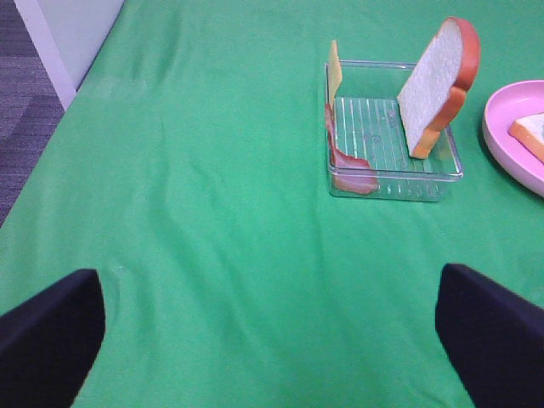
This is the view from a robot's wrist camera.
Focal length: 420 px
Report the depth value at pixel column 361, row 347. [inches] 14 in
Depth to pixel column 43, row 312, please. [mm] 91 mm
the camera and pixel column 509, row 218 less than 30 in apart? Yes
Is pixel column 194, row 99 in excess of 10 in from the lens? Yes
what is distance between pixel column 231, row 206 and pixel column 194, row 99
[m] 0.19 m
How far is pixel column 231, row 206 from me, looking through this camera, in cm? 45 cm
